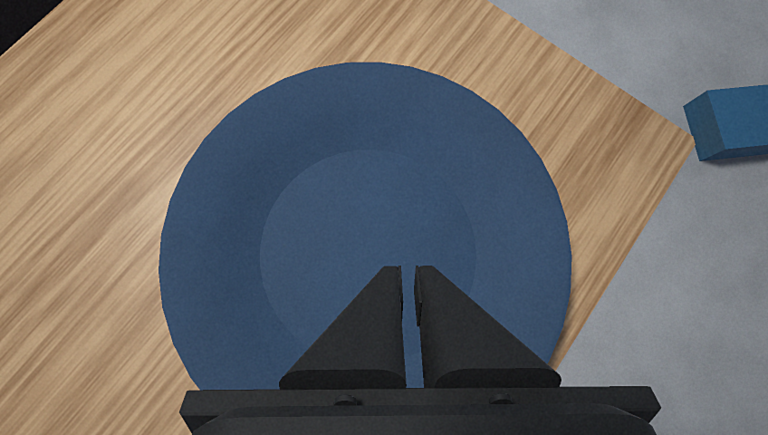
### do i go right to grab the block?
Yes.

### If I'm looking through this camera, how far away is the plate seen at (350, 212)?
25.3 centimeters.

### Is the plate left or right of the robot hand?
Left.

